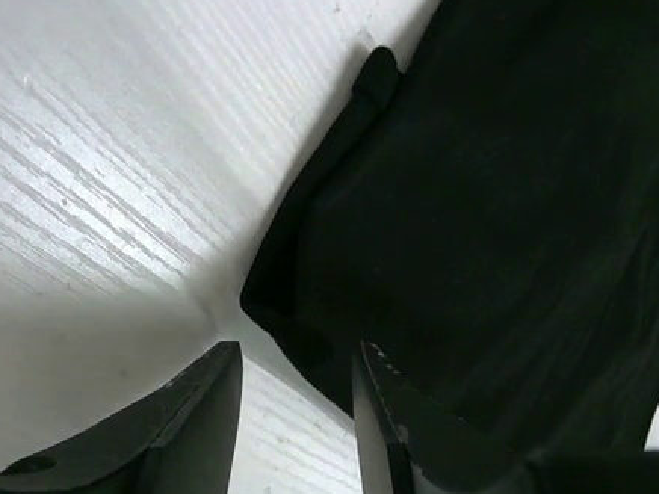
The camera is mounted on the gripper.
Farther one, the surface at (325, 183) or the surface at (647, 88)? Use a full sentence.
Of the surface at (325, 183) and the surface at (647, 88), the more distant from the viewpoint is the surface at (647, 88).
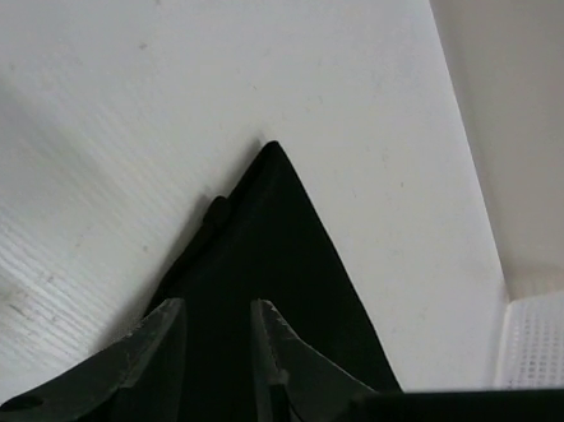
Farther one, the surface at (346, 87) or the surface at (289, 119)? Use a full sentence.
Of the surface at (346, 87) and the surface at (289, 119), the more distant from the viewpoint is the surface at (346, 87).
